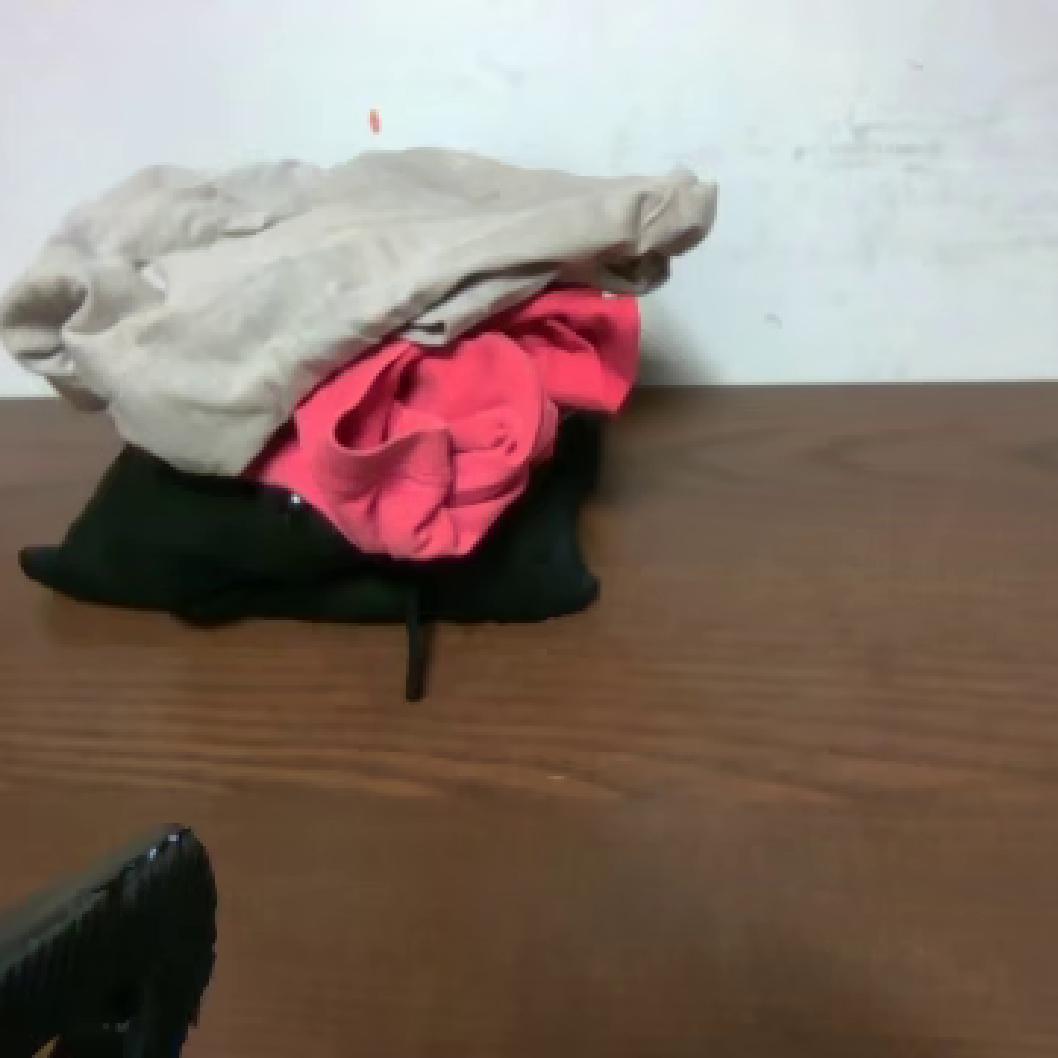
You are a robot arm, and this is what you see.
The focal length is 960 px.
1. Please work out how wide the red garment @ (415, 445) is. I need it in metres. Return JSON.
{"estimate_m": 0.068}
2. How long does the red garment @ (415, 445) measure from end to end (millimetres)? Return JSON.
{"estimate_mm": 136}
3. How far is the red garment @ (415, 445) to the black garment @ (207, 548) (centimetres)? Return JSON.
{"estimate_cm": 10.8}
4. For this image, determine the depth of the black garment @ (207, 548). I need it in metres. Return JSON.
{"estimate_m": 0.382}
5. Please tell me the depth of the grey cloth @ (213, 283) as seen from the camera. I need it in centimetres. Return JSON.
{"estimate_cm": 35.3}
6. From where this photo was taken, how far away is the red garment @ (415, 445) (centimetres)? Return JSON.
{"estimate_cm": 34.3}
